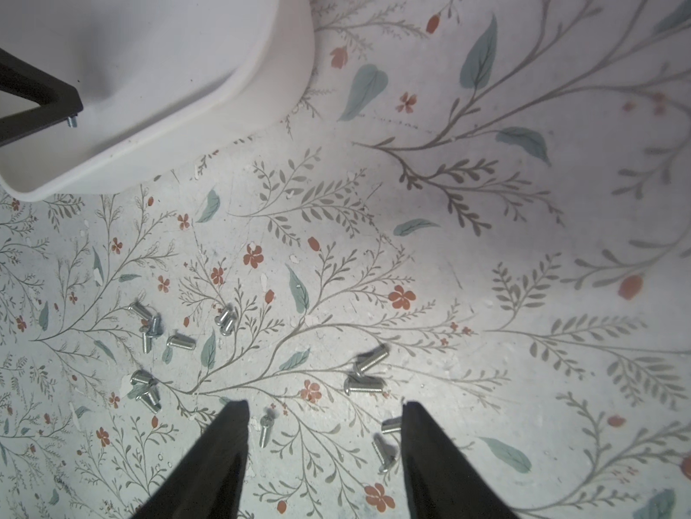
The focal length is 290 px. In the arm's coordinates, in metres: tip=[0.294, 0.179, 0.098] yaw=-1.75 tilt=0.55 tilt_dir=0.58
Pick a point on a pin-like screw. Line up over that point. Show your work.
Pin-like screw: at (267, 420)
Spot straight below the gripper: (381, 332)
Error right in the image ≈ -0.081 m
Error up in the image ≈ -0.070 m
Image right, in the arm's axes = (cos(yaw), sin(yaw)) = (cos(-1.75), sin(-1.75)) = (-0.178, -0.984)
Image up, in the arm's axes = (-sin(yaw), cos(yaw)) = (0.984, -0.178)
Move = error right × image right + error up × image up = -0.081 × (-0.178, -0.984) + (-0.070) × (0.984, -0.178) = (-0.054, 0.092) m
New position = tip + move = (0.294, 0.179) + (-0.054, 0.092) = (0.240, 0.271) m
Distance to move = √((-0.054)² + 0.092²) = 0.107 m
Already lined up (within 0.02 m)? 0.107 ≥ 0.02, so no
